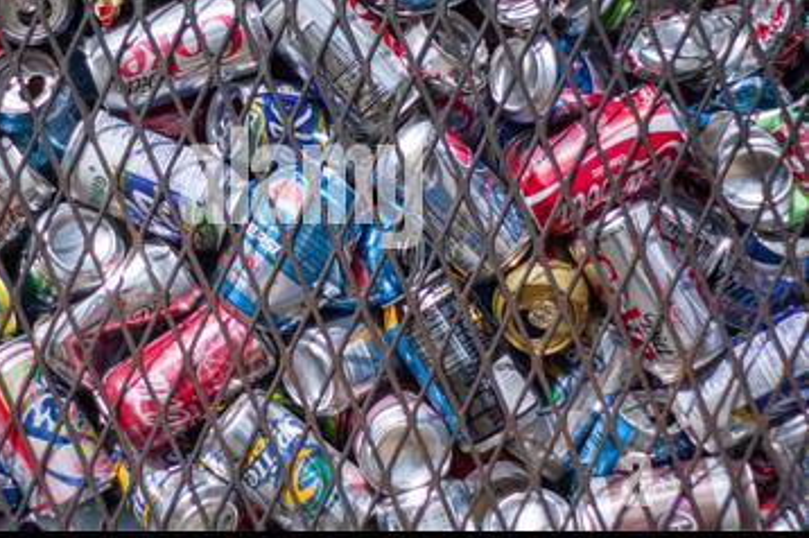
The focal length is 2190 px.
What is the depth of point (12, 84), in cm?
145.0
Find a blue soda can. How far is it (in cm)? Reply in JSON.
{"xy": [292, 247], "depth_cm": 138.8}
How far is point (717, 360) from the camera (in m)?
1.424
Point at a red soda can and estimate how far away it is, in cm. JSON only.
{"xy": [597, 159], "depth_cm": 140.6}
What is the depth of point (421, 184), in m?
1.406
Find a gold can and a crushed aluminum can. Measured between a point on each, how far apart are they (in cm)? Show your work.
Gold can: at (543, 306), depth ≈ 143.2 cm
Crushed aluminum can: at (649, 290), depth ≈ 140.3 cm
Offset across the image ≈ 6.6 cm
Depth offset = 143.2 - 140.3 = 2.9 cm
Straight-line distance = sqrt(offset across the image^2 + depth offset^2) = sqrt(6.6^2 + 2.9^2) = 7.2 cm
